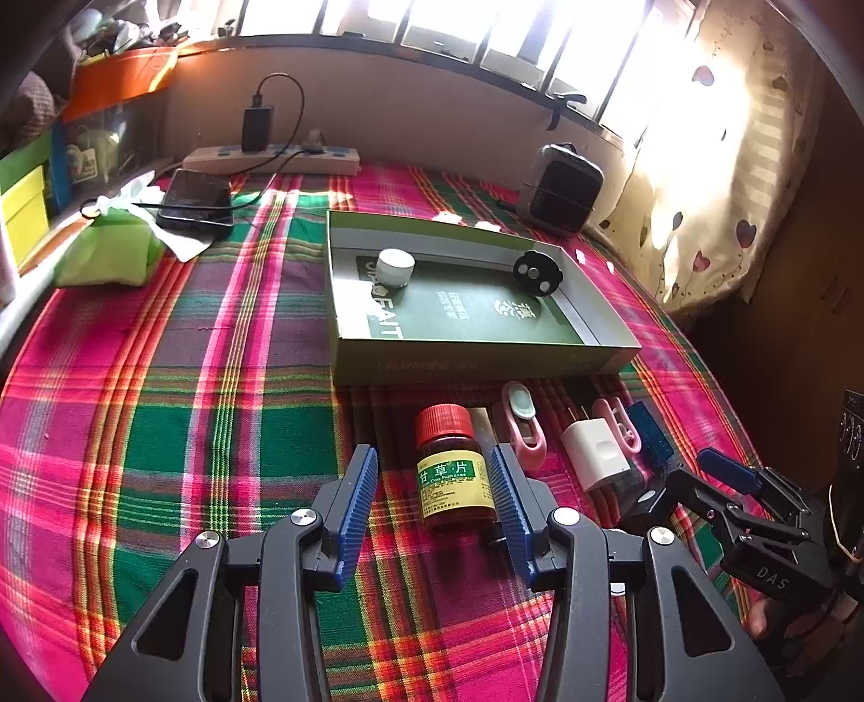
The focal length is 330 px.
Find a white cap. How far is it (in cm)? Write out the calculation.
Position in the image: (394, 267)
Opposite edges: (376, 263), (411, 272)
Size in the image = sqrt((411 - 376)^2 + (272 - 263)^2) = 36 px
Actual size ≈ 2.7 cm
Depth = focal length * actual size / size in the image = 330 * 2.7 / 36 = 24.8 cm
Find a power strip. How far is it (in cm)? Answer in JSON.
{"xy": [211, 159], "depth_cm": 30.4}
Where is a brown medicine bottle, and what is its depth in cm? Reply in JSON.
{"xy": [454, 491], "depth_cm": 12.3}
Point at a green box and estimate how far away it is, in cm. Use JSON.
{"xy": [463, 320], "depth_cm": 24.2}
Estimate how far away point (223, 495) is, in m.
0.118
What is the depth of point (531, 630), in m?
0.113
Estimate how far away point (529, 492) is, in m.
0.088
